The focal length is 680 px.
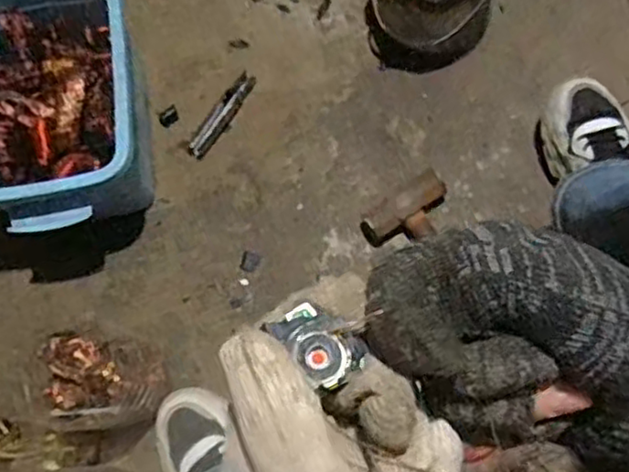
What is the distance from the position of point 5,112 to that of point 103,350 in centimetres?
29.4

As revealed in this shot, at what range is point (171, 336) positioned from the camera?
0.81 metres

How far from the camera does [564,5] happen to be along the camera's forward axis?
2.799ft

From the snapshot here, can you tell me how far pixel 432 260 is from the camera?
22.7 cm

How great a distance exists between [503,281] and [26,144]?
682mm

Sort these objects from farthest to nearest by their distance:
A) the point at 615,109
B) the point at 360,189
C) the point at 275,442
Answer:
the point at 360,189 > the point at 615,109 > the point at 275,442

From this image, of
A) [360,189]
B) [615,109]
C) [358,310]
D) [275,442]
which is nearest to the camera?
[275,442]

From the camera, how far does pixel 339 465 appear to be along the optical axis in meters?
0.20

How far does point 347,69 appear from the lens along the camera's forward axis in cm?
86.8

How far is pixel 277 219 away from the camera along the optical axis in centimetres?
83.3

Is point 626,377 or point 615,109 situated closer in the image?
point 626,377

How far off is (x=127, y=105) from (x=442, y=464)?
1.905ft

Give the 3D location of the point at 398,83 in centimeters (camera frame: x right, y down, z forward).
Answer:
(10.6, -19.3, 85.5)

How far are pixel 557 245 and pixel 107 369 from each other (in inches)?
22.49

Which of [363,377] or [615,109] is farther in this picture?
[615,109]

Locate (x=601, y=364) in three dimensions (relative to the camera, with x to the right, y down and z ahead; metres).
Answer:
(0.090, 0.040, 0.208)

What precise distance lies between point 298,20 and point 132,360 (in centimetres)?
47.2

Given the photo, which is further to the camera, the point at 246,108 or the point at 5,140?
the point at 246,108

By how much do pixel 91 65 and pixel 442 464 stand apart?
66.8cm

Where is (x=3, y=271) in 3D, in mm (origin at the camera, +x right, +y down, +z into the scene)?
(-367, 41, 850)

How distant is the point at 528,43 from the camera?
853mm

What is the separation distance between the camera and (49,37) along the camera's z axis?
2.632 feet

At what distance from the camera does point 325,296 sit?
0.23 meters
